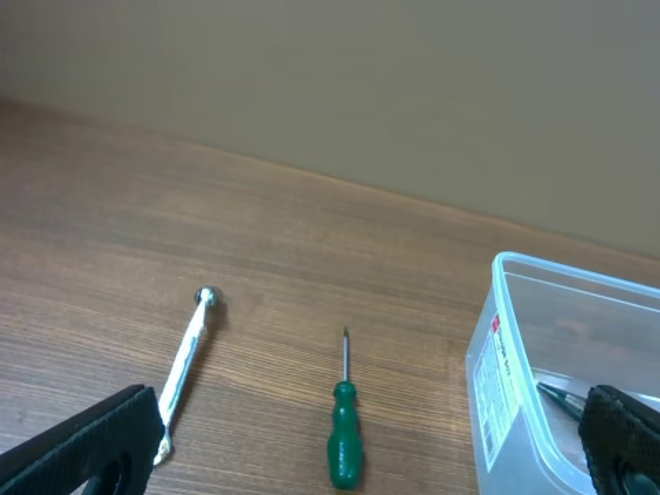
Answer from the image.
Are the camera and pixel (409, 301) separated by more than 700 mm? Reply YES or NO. NO
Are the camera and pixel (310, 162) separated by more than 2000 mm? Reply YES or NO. NO
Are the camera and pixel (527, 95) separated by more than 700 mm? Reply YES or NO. NO
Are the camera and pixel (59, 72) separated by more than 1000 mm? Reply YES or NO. NO
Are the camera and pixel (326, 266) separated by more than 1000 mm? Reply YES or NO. NO
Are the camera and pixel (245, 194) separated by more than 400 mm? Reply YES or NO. YES
